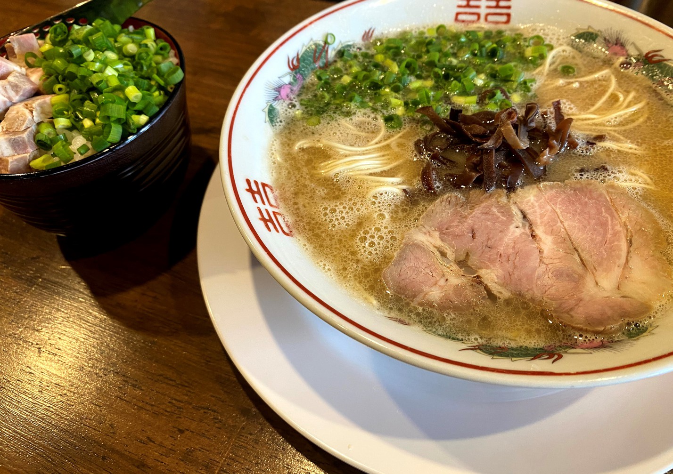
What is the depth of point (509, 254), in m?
0.210
